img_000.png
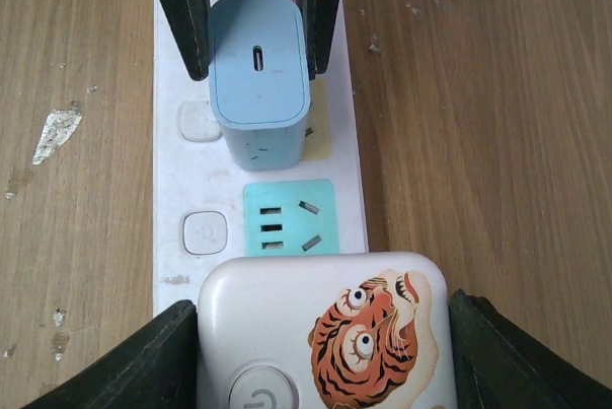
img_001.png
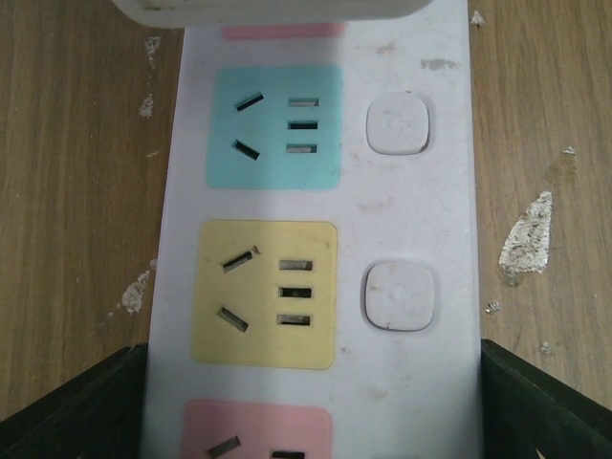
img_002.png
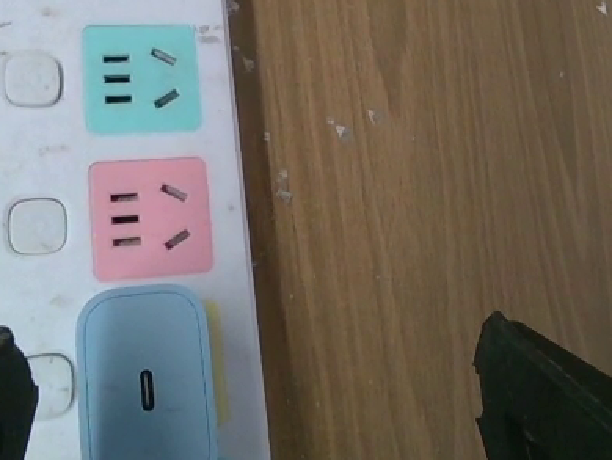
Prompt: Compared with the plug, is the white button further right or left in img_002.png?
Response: left

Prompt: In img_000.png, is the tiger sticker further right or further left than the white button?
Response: right

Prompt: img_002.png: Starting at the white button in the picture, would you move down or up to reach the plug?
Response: down

